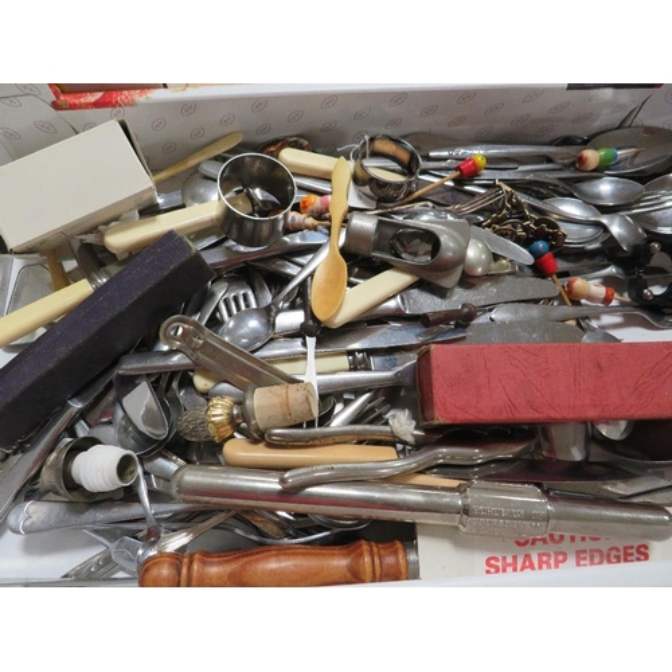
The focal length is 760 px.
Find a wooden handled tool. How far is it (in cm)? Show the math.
Position in the image: (284, 566)
Endpoints: (141, 571), (415, 563)
Size in the image = sqrt((415 - 141)^2 + (571 - 563)^2) = 274 px
Real size ≈ 14.4 cm
Depth = focal length * real size / size in the image = 760 * 14.4 / 274 = 39.9 cm
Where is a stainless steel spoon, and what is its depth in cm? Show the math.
Position in the image: (598, 190)
Endpoints: (524, 178), (643, 194)
Size in the image = sqrt((643 - 524)^2 + (194 - 178)^2) = 120 px
Real size ≈ 7.7 cm
Depth = focal length * real size / size in the image = 760 * 7.7 / 120 = 48.8 cm
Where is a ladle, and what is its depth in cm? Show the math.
Position in the image: (333, 258)
Endpoints: (323, 321), (343, 157)
Size in the image = sqrt((343 - 323)^2 + (321 - 157)^2) = 165 px
Real size ≈ 9.3 cm
Depth = focal length * real size / size in the image = 760 * 9.3 / 165 = 42.8 cm
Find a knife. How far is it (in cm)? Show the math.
Position in the image: (465, 296)
Endpoints: (360, 316), (553, 284)
Size in the image = sqrt((553 - 360)^2 + (316 - 284)^2) = 196 px
Real size ≈ 11.5 cm
Depth = focal length * real size / size in the image = 760 * 11.5 / 196 = 44.6 cm
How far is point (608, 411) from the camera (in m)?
0.39
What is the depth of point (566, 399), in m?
0.39
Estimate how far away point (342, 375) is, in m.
0.43
